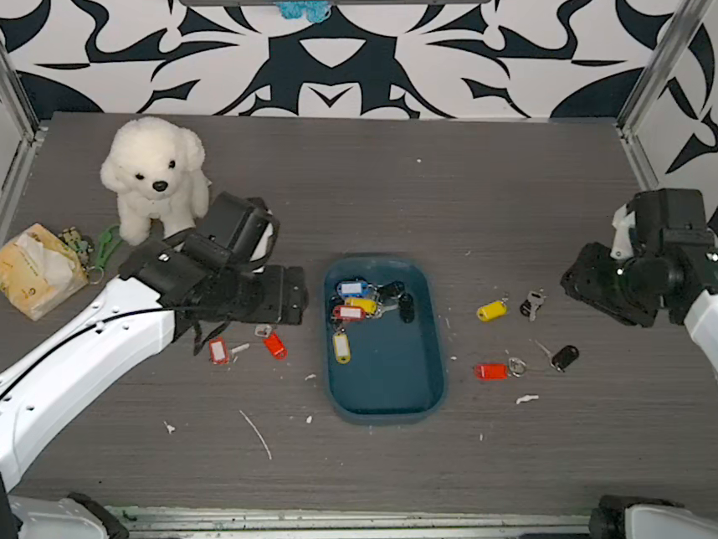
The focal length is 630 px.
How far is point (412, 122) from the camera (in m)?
1.261
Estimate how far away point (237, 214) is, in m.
0.623
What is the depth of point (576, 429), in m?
0.872
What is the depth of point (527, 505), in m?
0.812
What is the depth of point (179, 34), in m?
1.119
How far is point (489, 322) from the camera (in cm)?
97.2
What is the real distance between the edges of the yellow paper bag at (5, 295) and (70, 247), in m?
0.115
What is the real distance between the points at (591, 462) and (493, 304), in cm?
24.6
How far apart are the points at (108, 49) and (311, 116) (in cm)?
39.7
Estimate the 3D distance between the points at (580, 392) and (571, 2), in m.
0.637
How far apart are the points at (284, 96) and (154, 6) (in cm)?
29.7
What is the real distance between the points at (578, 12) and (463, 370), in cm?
64.1
